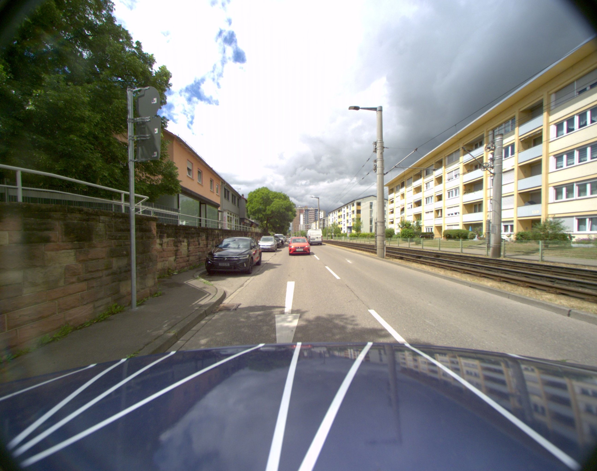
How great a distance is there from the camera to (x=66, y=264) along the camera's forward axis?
9.92 ft

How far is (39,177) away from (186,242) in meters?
4.41

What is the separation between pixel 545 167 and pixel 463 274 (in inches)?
746

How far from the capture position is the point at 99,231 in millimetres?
3536

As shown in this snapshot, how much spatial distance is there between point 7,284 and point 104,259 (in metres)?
1.23

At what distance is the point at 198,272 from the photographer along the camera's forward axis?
8.97 meters

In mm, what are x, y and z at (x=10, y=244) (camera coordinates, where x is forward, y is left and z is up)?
(2450, 3375, -81)

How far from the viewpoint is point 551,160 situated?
58.6 ft

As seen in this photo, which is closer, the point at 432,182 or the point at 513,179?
the point at 513,179

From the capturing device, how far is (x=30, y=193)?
21.7 feet

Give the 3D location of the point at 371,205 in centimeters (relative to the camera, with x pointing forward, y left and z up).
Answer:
(7208, -2476, 1118)

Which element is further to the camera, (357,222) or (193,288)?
(357,222)

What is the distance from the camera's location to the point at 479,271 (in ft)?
32.0

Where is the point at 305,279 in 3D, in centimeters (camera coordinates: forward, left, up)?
(820, -24, -161)

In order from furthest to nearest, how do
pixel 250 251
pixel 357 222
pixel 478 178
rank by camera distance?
pixel 357 222, pixel 478 178, pixel 250 251

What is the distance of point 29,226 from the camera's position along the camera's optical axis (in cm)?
264

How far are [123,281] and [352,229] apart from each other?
203 feet

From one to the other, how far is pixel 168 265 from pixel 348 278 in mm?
6614

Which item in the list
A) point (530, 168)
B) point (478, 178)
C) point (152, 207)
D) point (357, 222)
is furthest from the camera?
point (357, 222)

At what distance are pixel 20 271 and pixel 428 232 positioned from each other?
40.7m

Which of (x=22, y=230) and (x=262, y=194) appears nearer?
(x=22, y=230)

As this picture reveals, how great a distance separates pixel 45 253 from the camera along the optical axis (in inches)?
109

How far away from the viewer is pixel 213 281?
7.88 m
